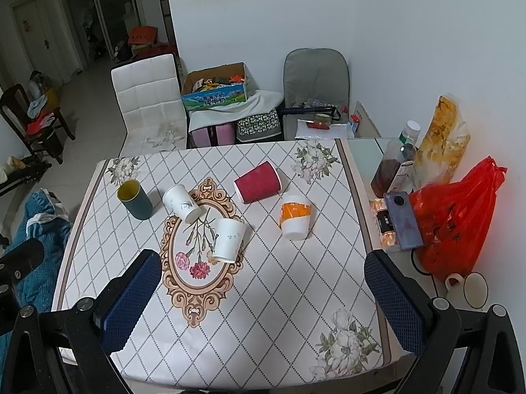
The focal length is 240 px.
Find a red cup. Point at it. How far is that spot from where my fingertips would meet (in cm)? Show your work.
Where the fingertips would meet: pixel (265, 245), depth ≈ 12.9 cm
Red cup: pixel (261, 183), depth ≈ 64.7 cm
Ahead = object depth - fingertip depth = 64.7 - 12.9 = 51.8 cm
Right of the fingertips ≈ -0.8 cm
Down from the fingertips ≈ -2.4 cm
Total distance = √(ahead² + right² + down²) = √(51.8² + (-0.8)² + (-2.4)²) = 51.9 cm
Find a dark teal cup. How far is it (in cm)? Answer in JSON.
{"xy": [131, 195], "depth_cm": 61.1}
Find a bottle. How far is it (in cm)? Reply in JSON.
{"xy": [393, 170], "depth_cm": 59.5}
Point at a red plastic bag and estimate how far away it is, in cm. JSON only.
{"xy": [454, 213], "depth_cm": 44.0}
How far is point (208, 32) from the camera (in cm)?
118.6
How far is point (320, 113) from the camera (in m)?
1.43
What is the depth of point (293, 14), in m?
1.13
